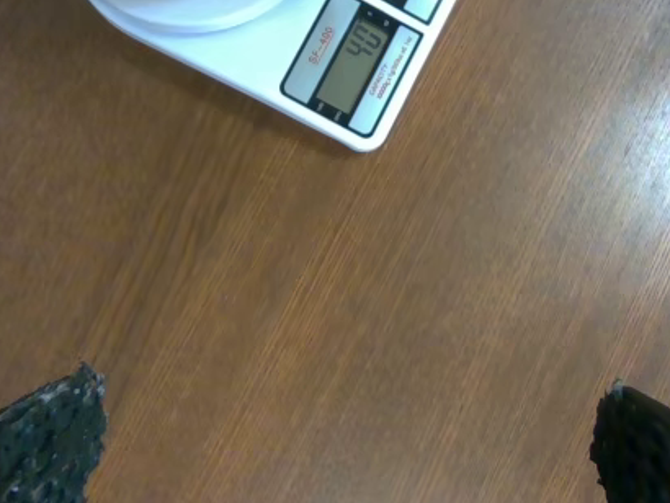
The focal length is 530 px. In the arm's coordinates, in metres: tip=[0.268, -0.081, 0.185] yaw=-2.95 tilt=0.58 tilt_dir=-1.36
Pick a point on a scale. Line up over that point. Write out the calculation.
Scale: pixel (312, 33)
Spot straight below the gripper: (360, 327)
Error right in the image ≈ -0.027 m
Error up in the image ≈ 0.157 m
Image right, in the arm's axes = (cos(yaw), sin(yaw)) = (cos(-2.95), sin(-2.95)) = (-0.982, -0.190)
Image up, in the arm's axes = (-sin(yaw), cos(yaw)) = (0.190, -0.982)
Move = error right × image right + error up × image up = -0.027 × (-0.982, -0.190) + 0.157 × (0.190, -0.982) = (0.056, -0.149) m
New position = tip + move = (0.268, -0.081) + (0.056, -0.149) = (0.324, -0.230) m
Length of the move = √(0.056² + (-0.149)²) = 0.159 m
Lined up before the move (within 0.02 m)? 0.159 ≥ 0.02, so no
